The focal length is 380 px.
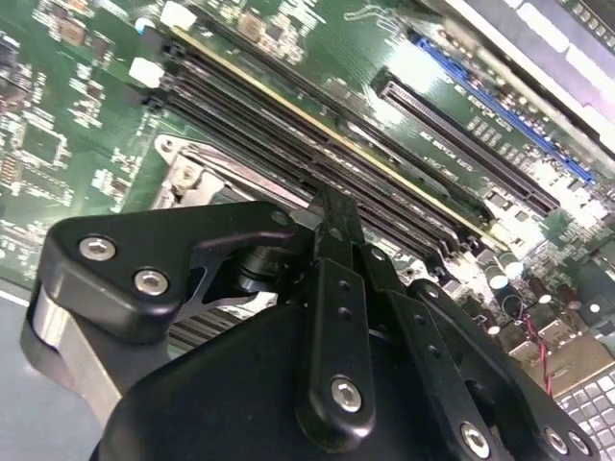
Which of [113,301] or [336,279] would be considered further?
[336,279]

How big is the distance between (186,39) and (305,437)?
12.5 cm

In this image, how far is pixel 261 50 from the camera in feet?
0.45

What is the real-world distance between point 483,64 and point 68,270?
0.285 ft

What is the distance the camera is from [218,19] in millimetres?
131

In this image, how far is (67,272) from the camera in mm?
65

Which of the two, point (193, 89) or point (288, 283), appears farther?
point (193, 89)

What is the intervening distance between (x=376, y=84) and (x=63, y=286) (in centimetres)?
12.1

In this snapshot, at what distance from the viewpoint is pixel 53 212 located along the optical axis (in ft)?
0.58

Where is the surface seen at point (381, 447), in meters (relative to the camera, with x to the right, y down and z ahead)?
(0.013, 0.037, 0.064)

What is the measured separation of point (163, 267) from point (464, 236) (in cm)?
13.3

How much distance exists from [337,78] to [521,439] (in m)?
0.12

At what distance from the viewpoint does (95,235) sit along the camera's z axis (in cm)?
7.3

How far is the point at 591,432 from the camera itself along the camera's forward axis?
0.16 metres

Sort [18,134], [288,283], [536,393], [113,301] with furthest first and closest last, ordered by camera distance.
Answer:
[18,134]
[288,283]
[536,393]
[113,301]

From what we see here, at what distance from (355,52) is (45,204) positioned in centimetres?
15.3

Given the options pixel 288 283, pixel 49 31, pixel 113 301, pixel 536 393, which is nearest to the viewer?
pixel 113 301

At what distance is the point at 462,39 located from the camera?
6.9 centimetres

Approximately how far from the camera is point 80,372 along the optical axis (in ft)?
0.22

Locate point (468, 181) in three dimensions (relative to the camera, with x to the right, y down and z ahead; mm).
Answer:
(70, -20, 163)

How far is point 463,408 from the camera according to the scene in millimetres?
71

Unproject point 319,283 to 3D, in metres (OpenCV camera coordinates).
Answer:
(0.003, 0.013, 0.089)

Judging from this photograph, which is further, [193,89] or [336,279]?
[193,89]
